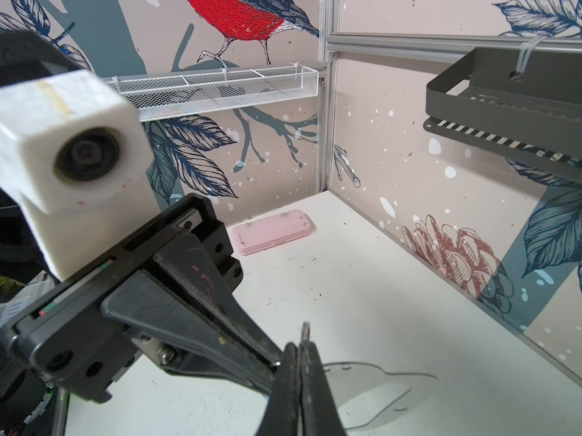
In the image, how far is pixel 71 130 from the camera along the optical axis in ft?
0.224

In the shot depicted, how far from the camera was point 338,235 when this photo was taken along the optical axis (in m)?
0.677

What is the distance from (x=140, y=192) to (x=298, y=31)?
2.197ft

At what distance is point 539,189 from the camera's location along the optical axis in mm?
388

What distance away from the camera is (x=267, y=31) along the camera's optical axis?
0.593 m

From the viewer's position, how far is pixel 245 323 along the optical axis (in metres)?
0.109

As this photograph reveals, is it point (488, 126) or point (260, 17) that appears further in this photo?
point (260, 17)

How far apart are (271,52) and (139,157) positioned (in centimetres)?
64.6

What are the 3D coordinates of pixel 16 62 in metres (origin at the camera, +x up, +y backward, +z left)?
(0.041, -0.071, 0.076)

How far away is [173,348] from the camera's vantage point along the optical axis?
5.32 inches

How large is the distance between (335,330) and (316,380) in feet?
1.418

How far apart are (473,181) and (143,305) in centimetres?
57.2

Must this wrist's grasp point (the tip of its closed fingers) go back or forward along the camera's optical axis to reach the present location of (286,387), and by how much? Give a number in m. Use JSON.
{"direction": "back", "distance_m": 0.024}

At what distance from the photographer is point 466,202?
49.7 cm

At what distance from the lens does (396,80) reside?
1.789 ft

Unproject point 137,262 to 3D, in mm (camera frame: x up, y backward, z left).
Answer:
(-19, -117, 71)

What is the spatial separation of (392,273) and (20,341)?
586 mm

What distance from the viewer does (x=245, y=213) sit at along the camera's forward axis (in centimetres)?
81.8

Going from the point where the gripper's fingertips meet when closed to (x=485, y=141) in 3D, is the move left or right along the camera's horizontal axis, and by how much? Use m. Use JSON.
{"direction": "right", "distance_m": 0.252}

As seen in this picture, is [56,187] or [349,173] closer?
[56,187]

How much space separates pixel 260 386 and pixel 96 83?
116 mm

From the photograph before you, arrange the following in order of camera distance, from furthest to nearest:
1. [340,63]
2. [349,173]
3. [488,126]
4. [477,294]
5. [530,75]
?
[349,173] > [340,63] > [477,294] > [530,75] > [488,126]

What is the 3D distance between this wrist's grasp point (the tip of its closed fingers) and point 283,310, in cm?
43.1

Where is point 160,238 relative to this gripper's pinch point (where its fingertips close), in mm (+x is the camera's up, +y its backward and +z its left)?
(40, -33, 71)

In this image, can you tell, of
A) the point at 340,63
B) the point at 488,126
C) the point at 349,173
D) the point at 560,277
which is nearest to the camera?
the point at 488,126

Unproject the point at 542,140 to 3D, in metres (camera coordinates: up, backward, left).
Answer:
(0.077, -0.248, -0.267)
